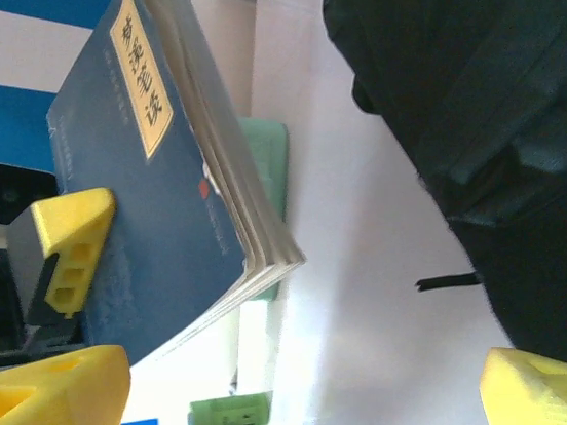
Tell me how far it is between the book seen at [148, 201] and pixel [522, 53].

0.162 m

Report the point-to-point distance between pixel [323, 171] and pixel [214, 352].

0.438 m

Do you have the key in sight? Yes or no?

no

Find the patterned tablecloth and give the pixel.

I can't answer that: there isn't a patterned tablecloth in the photo.

